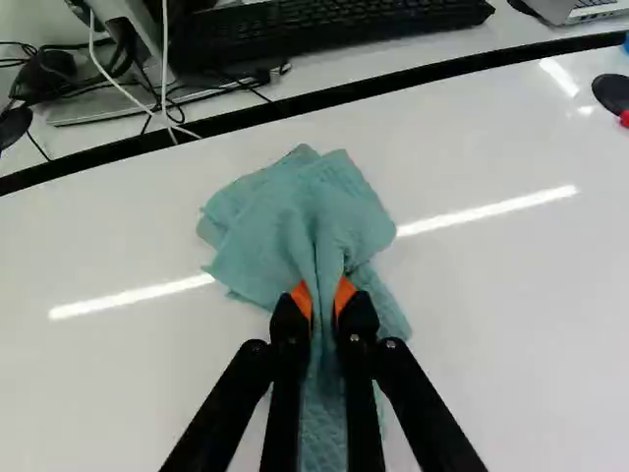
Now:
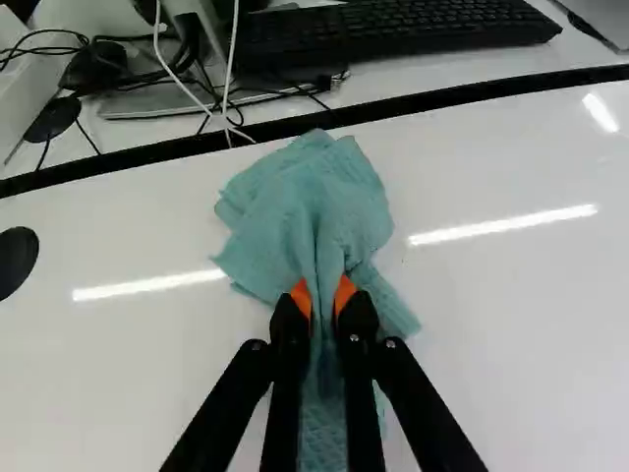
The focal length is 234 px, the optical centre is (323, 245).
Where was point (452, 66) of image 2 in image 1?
[390, 53]
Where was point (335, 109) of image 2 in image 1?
[277, 101]
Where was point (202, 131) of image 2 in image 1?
[146, 131]
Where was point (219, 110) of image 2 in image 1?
[160, 110]
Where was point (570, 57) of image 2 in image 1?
[506, 36]
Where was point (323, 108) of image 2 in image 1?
[265, 101]
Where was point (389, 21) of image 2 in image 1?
[325, 12]
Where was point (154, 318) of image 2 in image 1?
[100, 313]
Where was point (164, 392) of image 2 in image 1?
[110, 382]
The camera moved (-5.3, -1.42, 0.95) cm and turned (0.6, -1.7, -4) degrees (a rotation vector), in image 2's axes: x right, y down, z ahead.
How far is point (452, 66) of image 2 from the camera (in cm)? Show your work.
In image 1: (390, 53)
Lens distortion: small
Corrected for the turn = (390, 53) rotated by (-0.6, 1.7, 4) degrees = (410, 61)
Parallax in x = 410 − 452 = -42 px
Pixels from centre = 410 − 323 = 87 px
Depth = (focal length × move right − pixels from centre × move ahead) ÷ parallax = (234 × (-5.3) − 87 × 0.95) ÷ (-42) = (-1240.2 − 82.65) ÷ (-42) = -1322.85 ÷ (-42) = 31.5 cm
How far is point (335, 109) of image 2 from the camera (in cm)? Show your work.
In image 1: (277, 101)
Lens distortion: small
Corrected for the turn = (277, 101) rotated by (-0.6, 1.7, 4) degrees = (294, 102)
Parallax in x = 294 − 335 = -41 px
Pixels from centre = 294 − 323 = -29 px
Depth = (focal length × move right − pixels from centre × move ahead) ÷ parallax = (234 × (-5.3) − (-29) × 0.95) ÷ (-41) = (-1240.2 − (-27.55)) ÷ (-41) = -1212.65 ÷ (-41) = 29.6 cm
